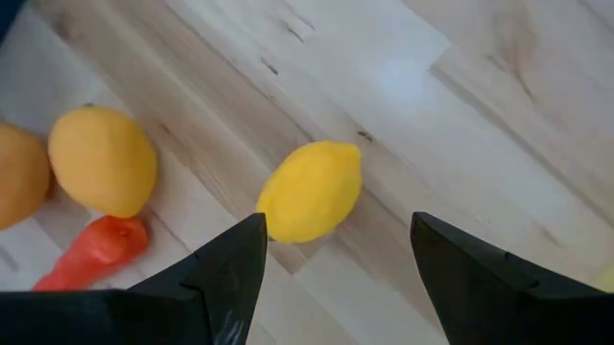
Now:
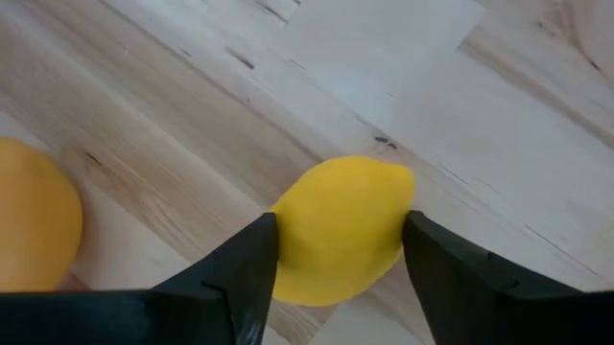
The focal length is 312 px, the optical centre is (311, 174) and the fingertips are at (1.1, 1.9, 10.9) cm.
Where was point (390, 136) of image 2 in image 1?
[369, 132]
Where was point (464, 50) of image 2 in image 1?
[432, 72]
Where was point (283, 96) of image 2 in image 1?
[295, 95]
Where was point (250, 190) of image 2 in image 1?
[266, 159]
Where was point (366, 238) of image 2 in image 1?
[328, 201]
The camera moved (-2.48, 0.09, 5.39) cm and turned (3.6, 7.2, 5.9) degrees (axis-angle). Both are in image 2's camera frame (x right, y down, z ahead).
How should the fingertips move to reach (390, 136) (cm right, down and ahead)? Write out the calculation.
Same point in image 1: (369, 132)
Lens distortion: small
With the camera's turn undone = (369, 132) rotated by (-3.6, -7.2, -5.9) degrees = (325, 149)
Shift in x = 325 - 390 = -65 px
Pixels from centre = 325 - 311 = 14 px
Depth = (focal length * move right - pixels from centre * move ahead) / shift = (312 * (-2.48) - 14 * 5.39) / (-65) = (-773.76 - 75.46) / (-65) = -849.22 / (-65) = 13.1 cm
Right of the camera = (x - centre x) * depth / focal length = (390 - 311) * 13.1 / 312 = 3.3 cm
Down from the camera = (y - centre y) * depth / focal length = (136 - 174) * 13.1 / 312 = -1.6 cm
Offset = (right, down, depth) - fingertips = (3.3, -1.6, 13.1) - (1.1, 1.9, 10.9) = (2.2, -3.5, 2.2) cm
Would closing now pinch that exact spot? no
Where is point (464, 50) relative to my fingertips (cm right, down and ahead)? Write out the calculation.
Same point in image 1: (432, 72)
Lens distortion: small
With the camera's turn undone = (432, 72) rotated by (-3.6, -7.2, -5.9) degrees = (378, 87)
Shift in x = 378 - 464 = -86 px
Pixels from centre = 378 - 311 = 67 px
Depth = (focal length * move right - pixels from centre * move ahead) / shift = (312 * (-2.48) - 67 * 5.39) / (-86) = (-773.76 - 361.13) / (-86) = -1134.89 / (-86) = 13.2 cm
Right of the camera = (x - centre x) * depth / focal length = (464 - 311) * 13.2 / 312 = 6.5 cm
Down from the camera = (y - centre y) * depth / focal length = (50 - 174) * 13.2 / 312 = -5.2 cm
Offset = (right, down, depth) - fingertips = (6.5, -5.2, 13.2) - (1.1, 1.9, 10.9) = (5.4, -7.1, 2.3) cm
Would closing now pinch that exact spot? no
